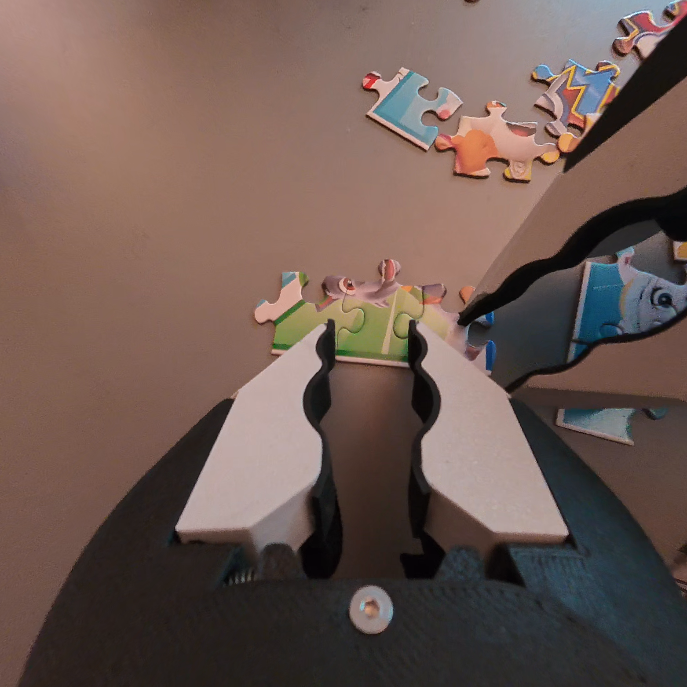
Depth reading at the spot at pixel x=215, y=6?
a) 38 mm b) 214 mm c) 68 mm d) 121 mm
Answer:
b
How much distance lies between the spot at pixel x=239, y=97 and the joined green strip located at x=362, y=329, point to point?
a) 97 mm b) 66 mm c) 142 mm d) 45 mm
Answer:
c
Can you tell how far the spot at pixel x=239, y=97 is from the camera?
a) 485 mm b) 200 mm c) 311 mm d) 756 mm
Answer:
b
